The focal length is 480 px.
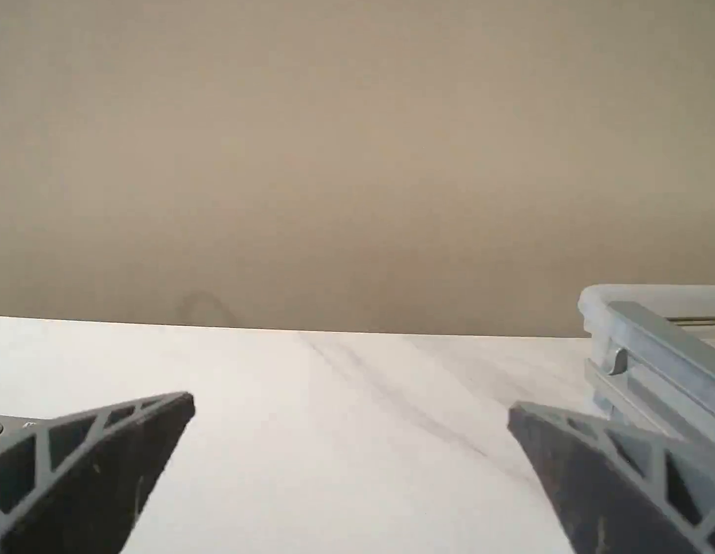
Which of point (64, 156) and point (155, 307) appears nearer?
point (64, 156)

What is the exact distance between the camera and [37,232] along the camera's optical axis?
0.942 meters

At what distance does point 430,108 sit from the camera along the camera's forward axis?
3.096 ft

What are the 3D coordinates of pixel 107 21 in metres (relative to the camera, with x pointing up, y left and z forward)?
(0.475, 0.466, 0.818)

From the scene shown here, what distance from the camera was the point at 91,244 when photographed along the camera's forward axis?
37.98 inches

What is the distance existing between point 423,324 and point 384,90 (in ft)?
1.718

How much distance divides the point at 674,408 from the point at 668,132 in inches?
38.77

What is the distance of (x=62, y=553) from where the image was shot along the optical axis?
66 mm

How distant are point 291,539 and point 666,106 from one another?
1.127m

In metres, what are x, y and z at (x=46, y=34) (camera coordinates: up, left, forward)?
(0.459, 0.591, 0.811)

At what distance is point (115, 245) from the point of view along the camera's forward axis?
972 mm

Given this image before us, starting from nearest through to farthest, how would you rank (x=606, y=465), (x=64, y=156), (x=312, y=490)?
(x=606, y=465) < (x=312, y=490) < (x=64, y=156)

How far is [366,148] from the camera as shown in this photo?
95.8cm

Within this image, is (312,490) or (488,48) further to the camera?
(488,48)

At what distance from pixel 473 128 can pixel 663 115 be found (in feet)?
1.478

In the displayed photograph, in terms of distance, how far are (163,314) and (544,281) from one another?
870mm

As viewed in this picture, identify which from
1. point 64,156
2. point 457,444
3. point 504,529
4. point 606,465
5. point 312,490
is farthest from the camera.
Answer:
point 64,156

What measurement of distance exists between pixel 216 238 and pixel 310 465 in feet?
2.018

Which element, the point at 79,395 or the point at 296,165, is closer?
the point at 79,395

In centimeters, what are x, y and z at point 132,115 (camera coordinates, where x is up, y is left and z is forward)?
(31.2, 43.5, 88.6)

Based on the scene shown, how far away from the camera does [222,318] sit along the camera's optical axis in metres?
1.056

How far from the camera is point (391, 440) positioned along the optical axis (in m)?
0.551

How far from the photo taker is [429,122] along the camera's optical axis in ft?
3.127
